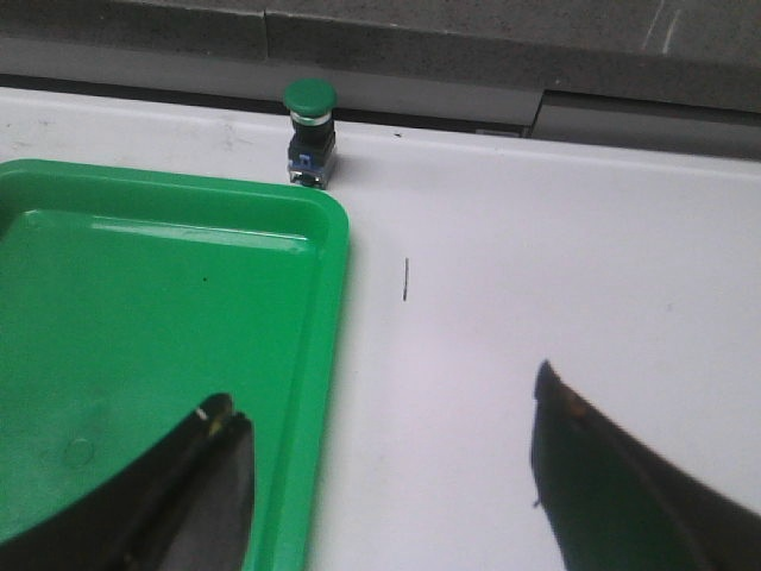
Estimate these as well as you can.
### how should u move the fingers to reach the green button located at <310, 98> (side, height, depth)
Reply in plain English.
Should be 5.2 centimetres left, 4.0 centimetres up and 33.3 centimetres forward.

